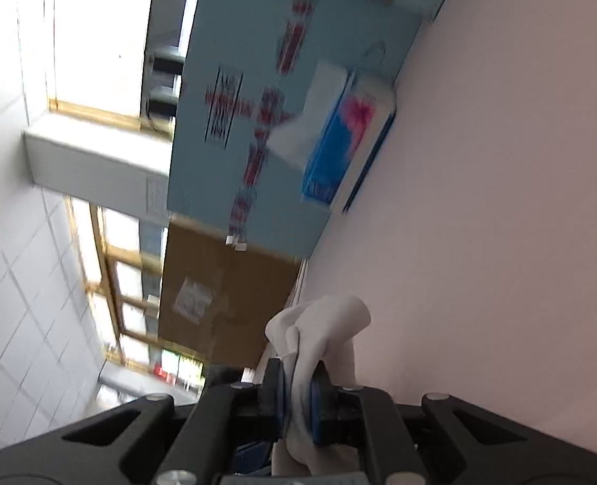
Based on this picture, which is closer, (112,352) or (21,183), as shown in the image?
(21,183)

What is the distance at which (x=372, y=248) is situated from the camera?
327mm

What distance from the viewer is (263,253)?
78.6 cm

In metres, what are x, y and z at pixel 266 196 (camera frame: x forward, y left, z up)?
(0.639, 0.051, 0.077)

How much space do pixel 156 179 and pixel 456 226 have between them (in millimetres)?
2512

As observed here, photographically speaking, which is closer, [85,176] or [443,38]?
[443,38]

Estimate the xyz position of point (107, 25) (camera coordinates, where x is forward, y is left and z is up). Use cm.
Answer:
(260.3, 156.2, 184.1)

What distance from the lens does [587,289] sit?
87 mm

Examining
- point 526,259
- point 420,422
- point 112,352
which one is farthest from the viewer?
point 112,352

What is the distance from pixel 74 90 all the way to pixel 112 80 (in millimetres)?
378

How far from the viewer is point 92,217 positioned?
340.6cm

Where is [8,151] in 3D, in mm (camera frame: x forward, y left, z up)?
(2144, 2036, 692)

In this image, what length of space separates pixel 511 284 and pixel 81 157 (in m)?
2.838

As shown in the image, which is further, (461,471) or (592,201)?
(592,201)

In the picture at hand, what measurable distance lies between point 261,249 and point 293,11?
1.536 feet

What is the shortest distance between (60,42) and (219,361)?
277.1cm

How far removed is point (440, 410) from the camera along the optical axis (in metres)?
0.076

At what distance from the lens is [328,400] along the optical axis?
9.1 cm

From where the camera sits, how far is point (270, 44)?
469 mm

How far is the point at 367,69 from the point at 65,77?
3.053 metres

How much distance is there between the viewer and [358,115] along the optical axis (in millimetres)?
406

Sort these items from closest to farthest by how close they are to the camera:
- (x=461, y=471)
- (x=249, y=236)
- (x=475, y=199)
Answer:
(x=461, y=471) < (x=475, y=199) < (x=249, y=236)

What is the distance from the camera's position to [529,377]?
0.320 ft
